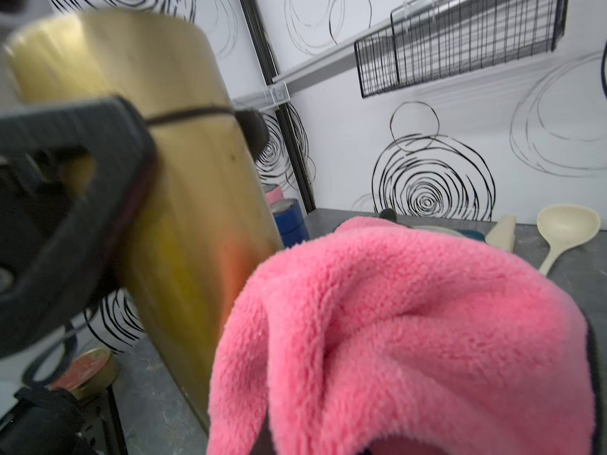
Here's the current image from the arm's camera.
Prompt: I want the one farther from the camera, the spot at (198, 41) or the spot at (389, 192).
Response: It's the spot at (389, 192).

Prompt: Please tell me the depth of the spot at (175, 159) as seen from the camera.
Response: 74 mm from the camera.

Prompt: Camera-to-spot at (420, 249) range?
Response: That's 74 mm.

